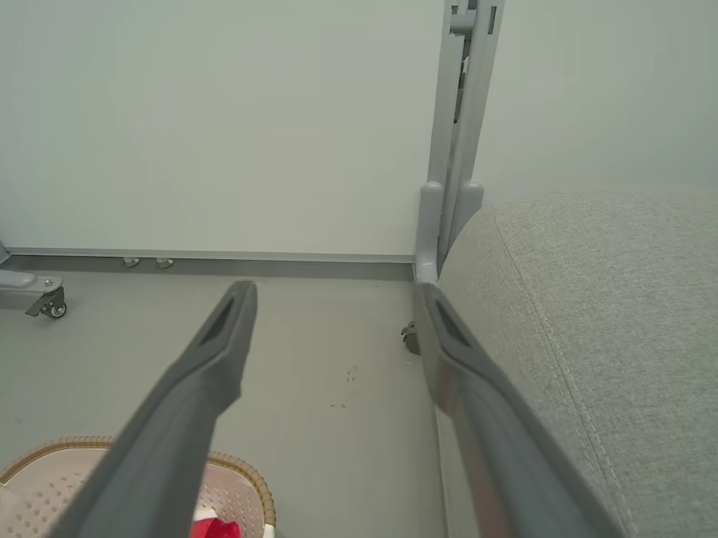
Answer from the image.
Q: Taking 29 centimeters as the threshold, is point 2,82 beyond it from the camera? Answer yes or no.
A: yes
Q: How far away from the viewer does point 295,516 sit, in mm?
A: 480 millimeters.
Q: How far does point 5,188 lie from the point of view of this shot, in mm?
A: Around 722 millimeters.
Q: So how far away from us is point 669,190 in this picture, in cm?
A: Maybe 40.6 centimeters.
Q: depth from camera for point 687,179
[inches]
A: Estimated at 26.9 inches.
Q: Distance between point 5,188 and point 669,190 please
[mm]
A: ~1081 millimeters
